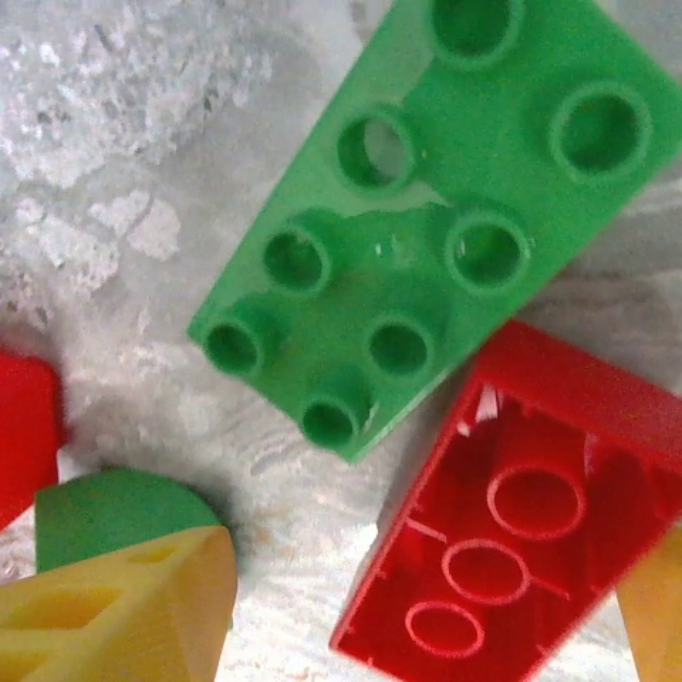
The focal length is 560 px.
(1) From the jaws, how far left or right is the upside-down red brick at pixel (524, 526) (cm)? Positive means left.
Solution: -1.3
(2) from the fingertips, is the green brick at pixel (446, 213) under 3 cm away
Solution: No
